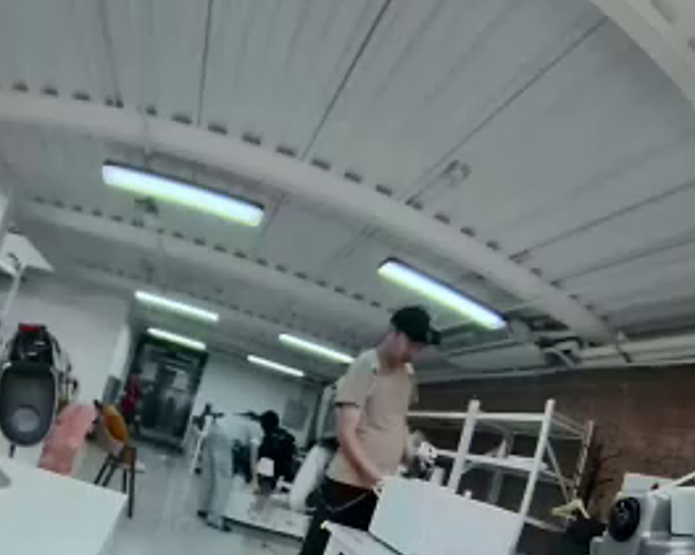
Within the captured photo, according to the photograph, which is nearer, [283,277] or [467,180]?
[467,180]

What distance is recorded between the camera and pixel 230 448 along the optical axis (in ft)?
11.658

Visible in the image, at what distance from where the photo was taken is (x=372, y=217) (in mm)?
2976

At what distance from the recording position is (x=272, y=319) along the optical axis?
503.8cm

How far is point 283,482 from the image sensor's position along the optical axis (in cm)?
388.8

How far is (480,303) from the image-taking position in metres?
3.440

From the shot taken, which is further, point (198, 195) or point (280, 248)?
point (280, 248)

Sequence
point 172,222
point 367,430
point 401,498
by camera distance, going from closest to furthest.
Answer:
point 401,498
point 367,430
point 172,222

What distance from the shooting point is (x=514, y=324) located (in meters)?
4.105

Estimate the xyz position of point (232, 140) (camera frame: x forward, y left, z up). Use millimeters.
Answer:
(2710, 711, 949)

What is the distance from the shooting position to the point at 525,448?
3.898m

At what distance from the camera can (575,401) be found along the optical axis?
376.9cm

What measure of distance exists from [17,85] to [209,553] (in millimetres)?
3845

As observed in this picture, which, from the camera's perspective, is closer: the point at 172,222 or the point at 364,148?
the point at 364,148

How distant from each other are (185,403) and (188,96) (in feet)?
11.224

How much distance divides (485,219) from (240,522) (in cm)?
354.0

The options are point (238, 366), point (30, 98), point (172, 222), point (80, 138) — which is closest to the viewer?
point (30, 98)

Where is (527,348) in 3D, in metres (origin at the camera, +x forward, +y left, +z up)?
(4.118, -1.827, -0.618)

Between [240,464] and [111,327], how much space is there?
2.467 metres

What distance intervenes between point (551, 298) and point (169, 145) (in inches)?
122.26

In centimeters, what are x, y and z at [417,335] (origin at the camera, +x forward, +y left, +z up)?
(182.1, -30.9, -24.3)

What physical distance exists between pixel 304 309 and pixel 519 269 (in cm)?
263.3

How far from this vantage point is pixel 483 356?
4.619 meters
